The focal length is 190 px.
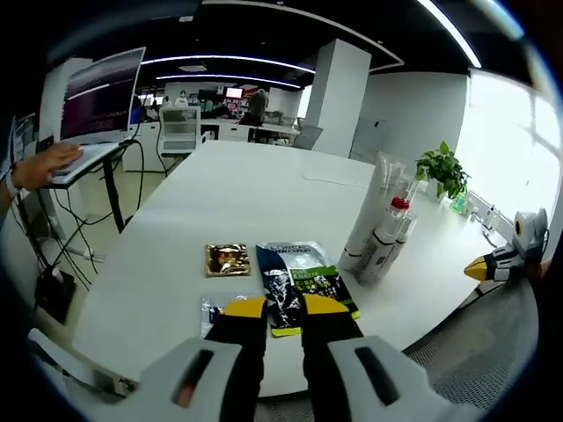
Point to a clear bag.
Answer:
(380, 189)

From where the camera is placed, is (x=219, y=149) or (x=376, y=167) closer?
(x=376, y=167)

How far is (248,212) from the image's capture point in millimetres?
381

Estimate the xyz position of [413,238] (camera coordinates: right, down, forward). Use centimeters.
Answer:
(34.8, 7.4, 41.3)

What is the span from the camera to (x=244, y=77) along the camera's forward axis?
4339mm

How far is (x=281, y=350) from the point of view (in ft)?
0.509

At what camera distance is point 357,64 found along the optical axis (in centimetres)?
230.8

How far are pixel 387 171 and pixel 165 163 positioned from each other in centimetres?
289.6

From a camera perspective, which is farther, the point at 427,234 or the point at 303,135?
the point at 303,135

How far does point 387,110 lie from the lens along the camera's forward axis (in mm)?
2742

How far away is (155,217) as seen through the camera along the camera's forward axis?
0.983 ft

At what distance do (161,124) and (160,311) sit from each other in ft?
6.714

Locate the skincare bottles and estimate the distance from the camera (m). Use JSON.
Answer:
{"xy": [387, 234], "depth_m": 0.215}

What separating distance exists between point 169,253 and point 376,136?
3.765 metres

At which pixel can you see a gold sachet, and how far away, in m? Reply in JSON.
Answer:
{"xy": [226, 259], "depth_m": 0.254}

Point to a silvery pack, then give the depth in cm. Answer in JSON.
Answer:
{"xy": [297, 256], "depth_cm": 28.6}

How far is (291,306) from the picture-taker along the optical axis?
0.206 metres

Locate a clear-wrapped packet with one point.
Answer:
(209, 312)

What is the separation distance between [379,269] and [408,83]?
3.730 m

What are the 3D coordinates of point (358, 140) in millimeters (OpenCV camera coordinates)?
(1579, -1525, 3548)

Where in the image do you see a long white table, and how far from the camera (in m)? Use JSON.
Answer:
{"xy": [237, 202], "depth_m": 0.410}

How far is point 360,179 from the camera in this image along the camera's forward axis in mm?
805

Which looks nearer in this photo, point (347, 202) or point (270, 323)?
point (270, 323)
